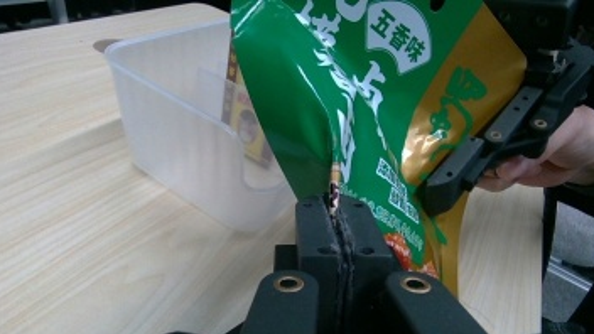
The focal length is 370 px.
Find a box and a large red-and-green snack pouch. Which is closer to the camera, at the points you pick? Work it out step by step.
Box: at (169, 64), depth ≈ 29.1 cm
Large red-and-green snack pouch: at (382, 78), depth ≈ 16.6 cm
Depths: 16.6 < 29.1
Closer to the camera: large red-and-green snack pouch
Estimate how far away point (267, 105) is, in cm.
13.1
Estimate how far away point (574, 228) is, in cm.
153.1
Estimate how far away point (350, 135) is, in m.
0.137
